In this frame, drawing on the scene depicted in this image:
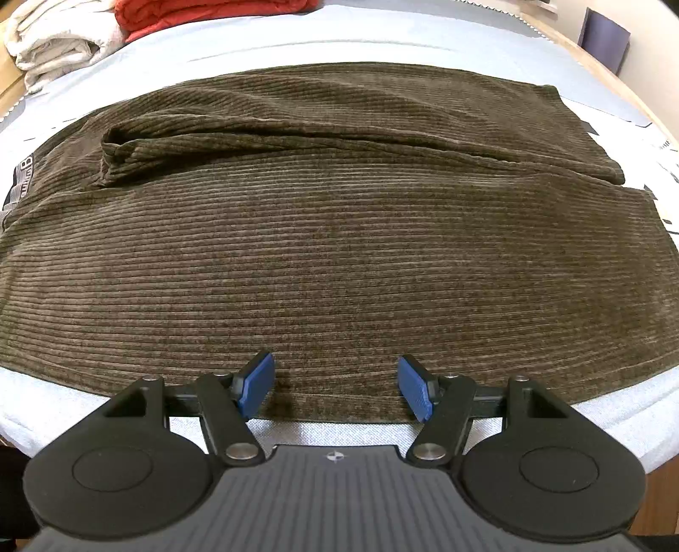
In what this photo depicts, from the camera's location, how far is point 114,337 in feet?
0.640

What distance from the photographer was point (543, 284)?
221 millimetres

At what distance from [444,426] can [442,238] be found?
0.198 meters

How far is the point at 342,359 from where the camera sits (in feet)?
0.643

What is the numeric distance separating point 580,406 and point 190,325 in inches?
11.64

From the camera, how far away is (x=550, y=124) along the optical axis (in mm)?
334

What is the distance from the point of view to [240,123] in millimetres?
270

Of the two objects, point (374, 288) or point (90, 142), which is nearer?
point (374, 288)

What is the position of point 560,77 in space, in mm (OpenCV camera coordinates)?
(525, -491, 484)

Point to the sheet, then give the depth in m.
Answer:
[339,432], 0.174 m

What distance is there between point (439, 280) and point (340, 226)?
0.086 m

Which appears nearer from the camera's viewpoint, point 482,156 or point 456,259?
point 456,259

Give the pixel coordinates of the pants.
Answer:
(339,254)

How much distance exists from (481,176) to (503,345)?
0.550 ft

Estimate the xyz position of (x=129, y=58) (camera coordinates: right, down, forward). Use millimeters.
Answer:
(-542, -589, 527)

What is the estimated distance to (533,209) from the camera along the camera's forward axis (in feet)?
0.837

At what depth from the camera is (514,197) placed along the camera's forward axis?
0.259m

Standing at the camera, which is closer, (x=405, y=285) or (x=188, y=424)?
(x=188, y=424)

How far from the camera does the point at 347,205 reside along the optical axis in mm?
254
